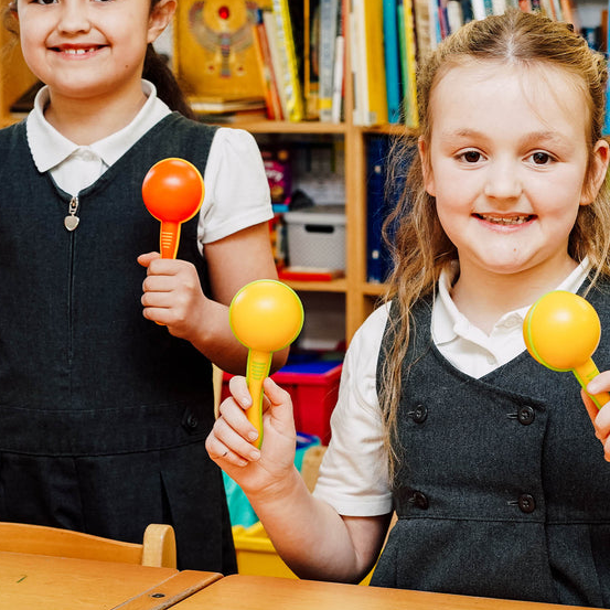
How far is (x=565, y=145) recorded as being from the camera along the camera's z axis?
3.93 feet

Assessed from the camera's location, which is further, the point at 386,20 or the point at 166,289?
the point at 386,20

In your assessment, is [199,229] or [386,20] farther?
[386,20]

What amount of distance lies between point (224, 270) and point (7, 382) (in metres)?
0.30

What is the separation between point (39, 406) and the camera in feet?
4.82

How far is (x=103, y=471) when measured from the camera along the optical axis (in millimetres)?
1457

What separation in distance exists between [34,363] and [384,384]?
0.46m

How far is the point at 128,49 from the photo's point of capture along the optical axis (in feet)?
4.79

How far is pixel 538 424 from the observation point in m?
1.21

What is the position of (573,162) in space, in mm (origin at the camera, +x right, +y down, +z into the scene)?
(268, -142, 1204)

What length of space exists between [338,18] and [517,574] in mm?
1969

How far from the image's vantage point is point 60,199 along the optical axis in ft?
4.91

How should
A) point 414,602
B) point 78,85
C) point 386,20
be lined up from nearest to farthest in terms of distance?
point 414,602
point 78,85
point 386,20

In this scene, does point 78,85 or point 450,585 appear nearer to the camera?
point 450,585

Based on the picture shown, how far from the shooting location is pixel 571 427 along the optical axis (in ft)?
3.98

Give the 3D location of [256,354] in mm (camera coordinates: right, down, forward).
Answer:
(-41, 42, 1028)

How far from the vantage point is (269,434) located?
1107 millimetres

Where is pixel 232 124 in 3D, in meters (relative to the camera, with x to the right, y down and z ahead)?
(-0.18, -0.45, 2.98)

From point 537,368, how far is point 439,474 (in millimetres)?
148

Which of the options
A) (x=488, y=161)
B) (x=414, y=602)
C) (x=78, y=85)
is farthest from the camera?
(x=78, y=85)

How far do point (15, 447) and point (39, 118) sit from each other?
1.37ft

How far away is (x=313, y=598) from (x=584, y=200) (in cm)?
53

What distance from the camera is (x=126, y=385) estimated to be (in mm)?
1470
